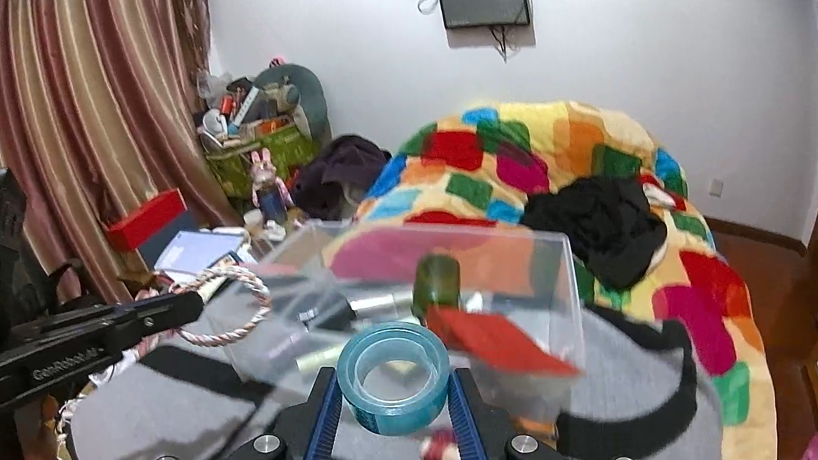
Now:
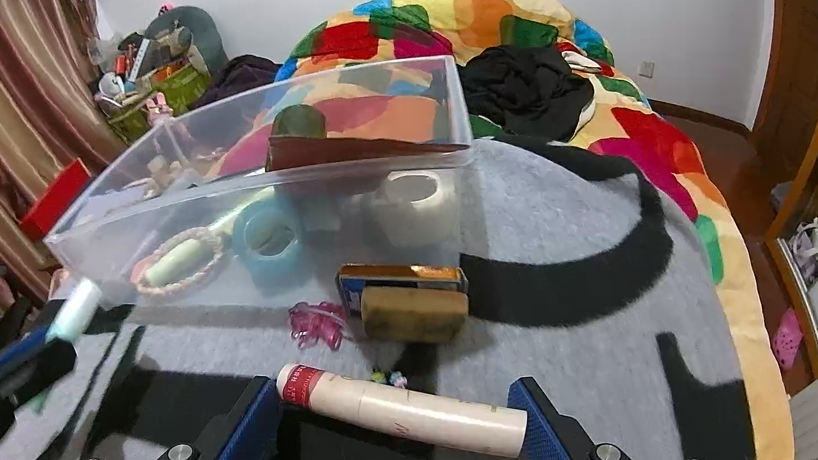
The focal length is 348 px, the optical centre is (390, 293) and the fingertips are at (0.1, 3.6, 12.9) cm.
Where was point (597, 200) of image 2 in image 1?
[651, 369]
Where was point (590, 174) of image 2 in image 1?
[649, 345]
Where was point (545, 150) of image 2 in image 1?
[621, 323]
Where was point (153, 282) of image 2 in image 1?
[298, 374]
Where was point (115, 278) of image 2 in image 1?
[259, 357]
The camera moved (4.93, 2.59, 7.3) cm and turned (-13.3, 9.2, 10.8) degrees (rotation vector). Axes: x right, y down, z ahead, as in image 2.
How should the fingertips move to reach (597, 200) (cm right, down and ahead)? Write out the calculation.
In image 1: (651, 369)
Lens distortion: too large to triangulate
Depth by eye ≈ 17.4 cm
Right of the camera ≈ 12.3 cm
Down from the camera ≈ -5.5 cm
From the fingertips = (right, down, depth) − fingertips = (12.3, -5.5, 17.4) − (0.1, 3.6, 12.9) = (12.2, -9.1, 4.5) cm
Would closing now pinch that exact spot? no
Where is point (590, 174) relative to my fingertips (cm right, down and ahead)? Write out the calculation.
In image 1: (649, 345)
Lens distortion: too large to triangulate
Depth by eye ≈ 18.5 cm
Right of the camera ≈ 12.7 cm
Down from the camera ≈ -7.6 cm
From the fingertips = (right, down, depth) − fingertips = (12.7, -7.6, 18.5) − (0.1, 3.6, 12.9) = (12.6, -11.2, 5.6) cm
Would closing now pinch that exact spot? no
